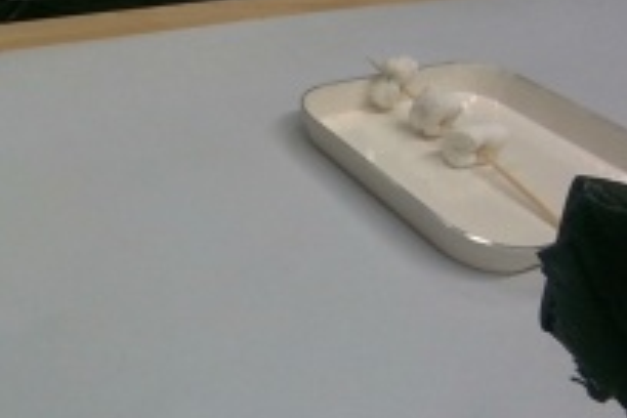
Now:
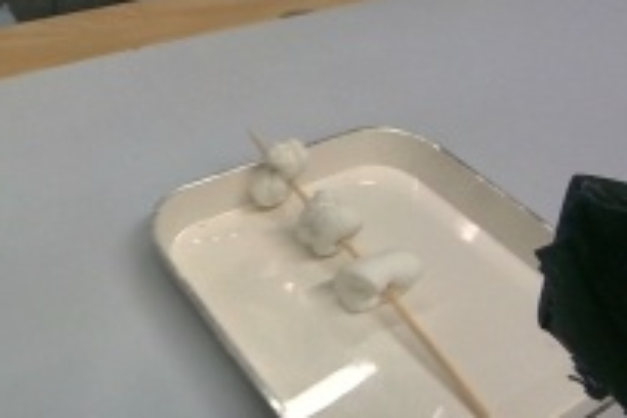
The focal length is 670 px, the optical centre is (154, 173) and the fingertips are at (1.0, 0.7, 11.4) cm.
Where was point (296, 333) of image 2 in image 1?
[415, 178]
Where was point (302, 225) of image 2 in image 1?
[413, 113]
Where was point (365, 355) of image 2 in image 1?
[470, 192]
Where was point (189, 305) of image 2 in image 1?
[330, 161]
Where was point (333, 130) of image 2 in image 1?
[432, 61]
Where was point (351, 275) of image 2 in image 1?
[454, 135]
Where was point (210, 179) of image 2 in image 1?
[339, 85]
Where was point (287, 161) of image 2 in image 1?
[401, 68]
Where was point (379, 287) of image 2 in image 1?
[476, 143]
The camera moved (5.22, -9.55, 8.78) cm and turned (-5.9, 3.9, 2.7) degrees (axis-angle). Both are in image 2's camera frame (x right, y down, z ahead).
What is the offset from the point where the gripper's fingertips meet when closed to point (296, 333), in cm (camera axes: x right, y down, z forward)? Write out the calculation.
Match in image 1: (415, 178)
Lens distortion: small
With the camera's turn undone = (415, 178) rotated by (5.9, -3.9, -2.7) degrees = (363, 98)
Shift in y = 98 - 333 = -235 px
Pixels from centre = 98 - 173 = -75 px
Depth = (focal length × move down - pixels from centre × move ahead) / shift = (670 × (-9.55) - (-75) × 8.78) / (-235) = (-6398.5 - (-658.5)) / (-235) = -5740 / (-235) = 24.4 cm
Right of the camera = (x - centre x) × depth / focal length = (296 - 154) × 24.4 / 670 = 5.2 cm
Down from the camera = (y - centre y) × depth / focal length = (333 - 173) × 24.4 / 670 = 5.8 cm
From the fingertips = (right, down, depth) - fingertips = (5.2, 5.8, 24.4) - (1.0, 0.7, 11.4) = (4.2, 5.1, 13.0) cm
Would the fingertips close on that exact spot? no
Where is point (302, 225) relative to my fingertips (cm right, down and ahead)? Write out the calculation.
Match in image 1: (413, 113)
Lens distortion: small
With the camera's turn undone = (413, 113) rotated by (5.9, -3.9, -2.7) degrees = (361, 34)
Shift in y = 34 - 225 = -191 px
Pixels from centre = 34 - 173 = -139 px
Depth = (focal length × move down - pixels from centre × move ahead) / shift = (670 × (-9.55) - (-139) × 8.78) / (-191) = (-6398.5 - (-1220.42)) / (-191) = -5178.08 / (-191) = 27.1 cm
Right of the camera = (x - centre x) × depth / focal length = (302 - 154) × 27.1 / 670 = 6.0 cm
Down from the camera = (y - centre y) × depth / focal length = (225 - 173) × 27.1 / 670 = 2.1 cm
From the fingertips = (right, down, depth) - fingertips = (6.0, 2.1, 27.1) - (1.0, 0.7, 11.4) = (5.0, 1.4, 15.7) cm
Would the fingertips close on that exact spot? no
